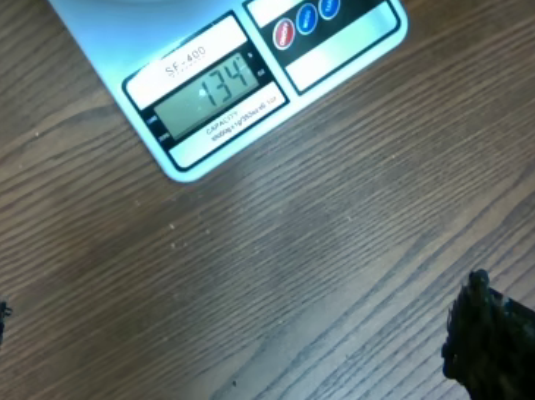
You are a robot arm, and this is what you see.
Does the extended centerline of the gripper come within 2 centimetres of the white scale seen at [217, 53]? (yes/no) Yes
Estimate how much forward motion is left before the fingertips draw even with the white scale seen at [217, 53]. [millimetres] It's 166 millimetres.
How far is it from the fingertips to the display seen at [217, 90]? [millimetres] Looks like 163 millimetres.
